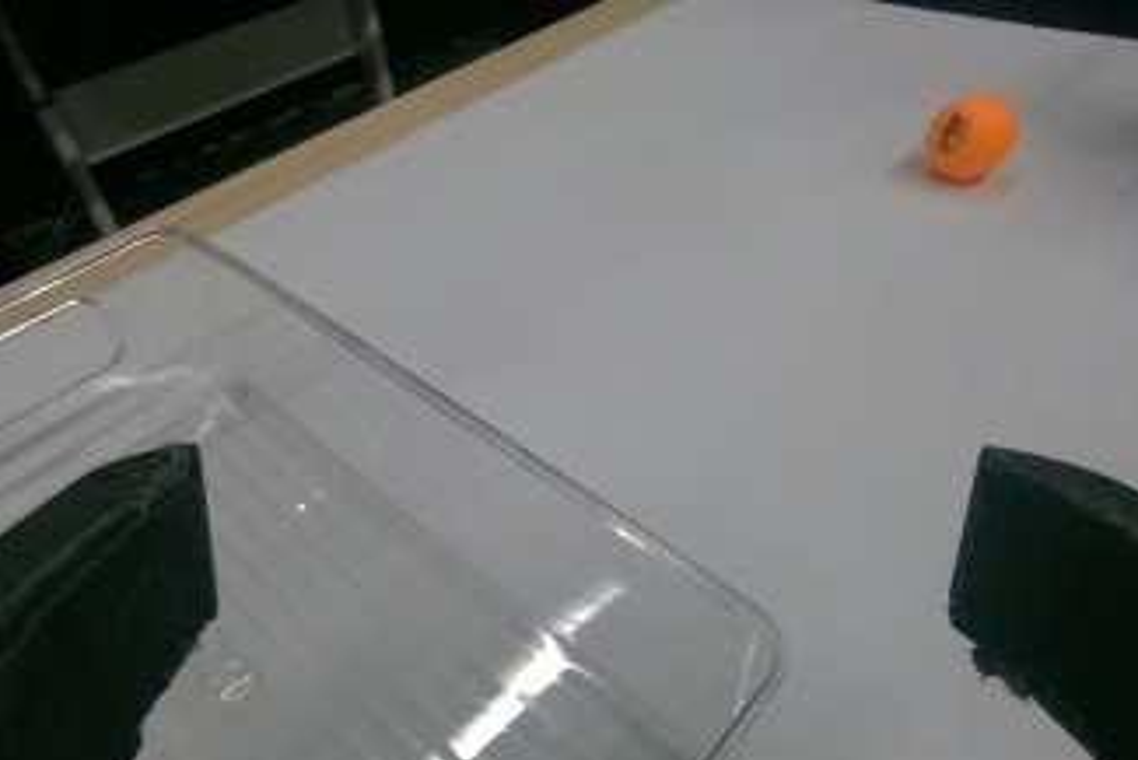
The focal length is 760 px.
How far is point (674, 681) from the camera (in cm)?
21.7
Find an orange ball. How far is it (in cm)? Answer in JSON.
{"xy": [971, 131], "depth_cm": 36.7}
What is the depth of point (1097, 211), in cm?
36.5
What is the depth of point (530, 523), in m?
0.26
